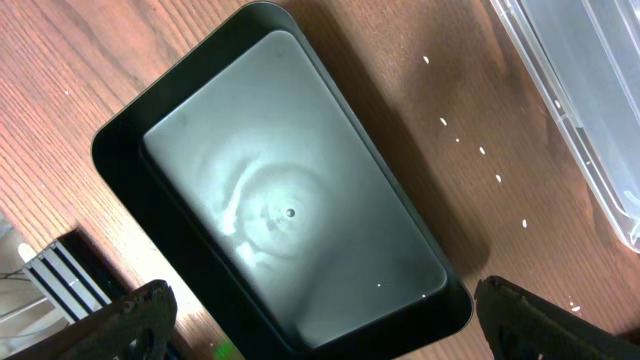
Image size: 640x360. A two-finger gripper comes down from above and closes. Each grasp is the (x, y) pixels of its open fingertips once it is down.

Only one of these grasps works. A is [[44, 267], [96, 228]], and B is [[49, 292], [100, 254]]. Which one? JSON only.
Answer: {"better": "B", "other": "finger_hits_object"}

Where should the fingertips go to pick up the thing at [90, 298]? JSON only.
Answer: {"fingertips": [[35, 244], [94, 312]]}

